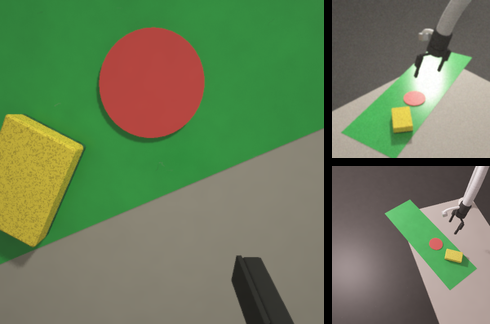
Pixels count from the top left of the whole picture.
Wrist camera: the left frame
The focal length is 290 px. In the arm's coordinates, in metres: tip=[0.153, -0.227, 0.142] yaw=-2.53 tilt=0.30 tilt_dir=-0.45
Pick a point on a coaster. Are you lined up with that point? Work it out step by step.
Coaster: at (152, 83)
Spot straight below the gripper: (155, 174)
Gap right in the image ~ -0.005 m
Gap up in the image ~ 0.079 m
Image right, in the arm's axes = (cos(yaw), sin(yaw)) = (cos(-2.53), sin(-2.53)) = (-0.819, -0.574)
Image up, in the arm's axes = (-sin(yaw), cos(yaw)) = (0.574, -0.819)
Move = gap right * image right + gap up * image up = -0.005 * (-0.819, -0.574) + 0.079 * (0.574, -0.819) = (0.049, -0.062) m
Target = tip + move = (0.153, -0.227) + (0.049, -0.062) = (0.202, -0.289) m
Length of the move = sqrt(0.049**2 + (-0.062)**2) = 0.079 m
Lined up (within 0.02 m)? 0.079 >= 0.02, so no
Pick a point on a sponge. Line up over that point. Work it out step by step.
Sponge: at (27, 178)
Spot straight below the gripper: (155, 174)
Gap right in the image ~ -0.109 m
Gap up in the image ~ -0.003 m
Image right, in the arm's axes = (cos(yaw), sin(yaw)) = (cos(-2.53), sin(-2.53)) = (-0.819, -0.574)
Image up, in the arm's axes = (-sin(yaw), cos(yaw)) = (0.574, -0.819)
Move = gap right * image right + gap up * image up = -0.109 * (-0.819, -0.574) + (-0.003) * (0.574, -0.819) = (0.088, 0.065) m
Target = tip + move = (0.153, -0.227) + (0.088, 0.065) = (0.241, -0.162) m
Length of the move = sqrt(0.088**2 + 0.065**2) = 0.109 m
Lined up already (within 0.02 m)? 0.109 >= 0.02, so no
